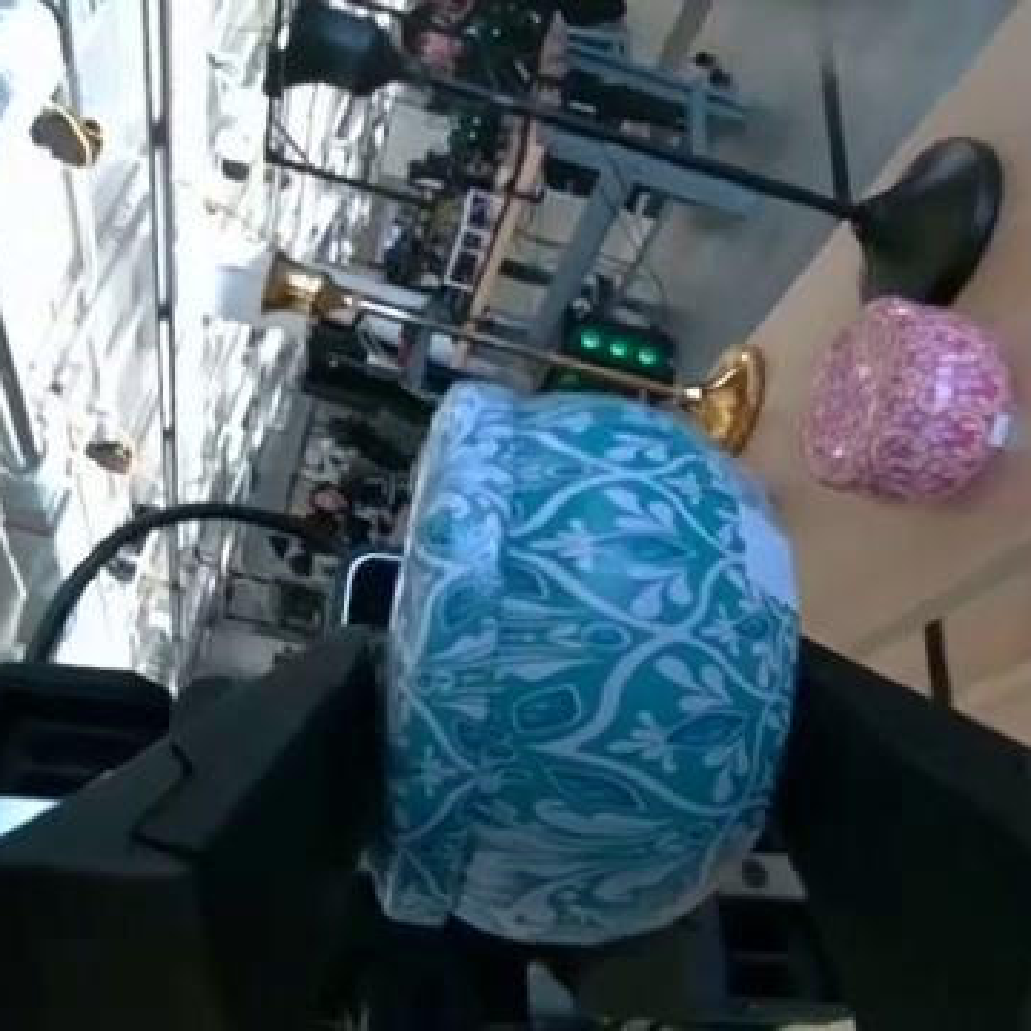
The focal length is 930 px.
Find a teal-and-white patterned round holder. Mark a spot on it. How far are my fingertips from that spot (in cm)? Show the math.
Where the fingertips would meet: at (575, 667), depth ≈ 10.9 cm
Teal-and-white patterned round holder: at (594, 634), depth ≈ 8.5 cm
Forward = object depth − fingertip depth = 8.5 − 10.9 = -2.4 cm
Right of the fingertips ≈ -0.1 cm
Down from the fingertips ≈ -0.7 cm
Straight-line distance = √(forward² + right² + down²) = √((-2.4)² + (-0.1)² + (-0.7)²) = 2.5 cm
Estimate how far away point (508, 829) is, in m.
0.086
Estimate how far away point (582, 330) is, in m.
3.774
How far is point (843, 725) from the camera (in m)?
0.085
